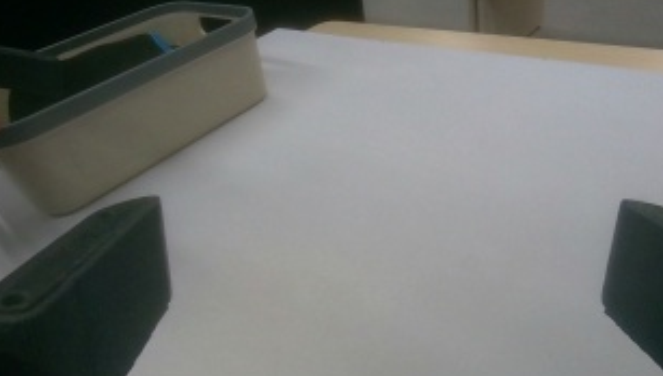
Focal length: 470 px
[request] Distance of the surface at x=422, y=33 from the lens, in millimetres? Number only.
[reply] 639
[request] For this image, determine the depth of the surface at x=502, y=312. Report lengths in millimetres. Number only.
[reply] 240
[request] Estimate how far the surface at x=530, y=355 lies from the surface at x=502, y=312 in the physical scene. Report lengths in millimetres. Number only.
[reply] 27
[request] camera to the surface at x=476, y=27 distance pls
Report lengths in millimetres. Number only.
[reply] 1811
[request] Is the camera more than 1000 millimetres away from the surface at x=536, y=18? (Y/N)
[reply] Y.
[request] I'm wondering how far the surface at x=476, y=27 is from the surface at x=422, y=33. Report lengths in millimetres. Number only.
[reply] 1320
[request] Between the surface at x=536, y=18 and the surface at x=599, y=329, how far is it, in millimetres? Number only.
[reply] 2244
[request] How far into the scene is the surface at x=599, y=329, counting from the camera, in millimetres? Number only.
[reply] 221
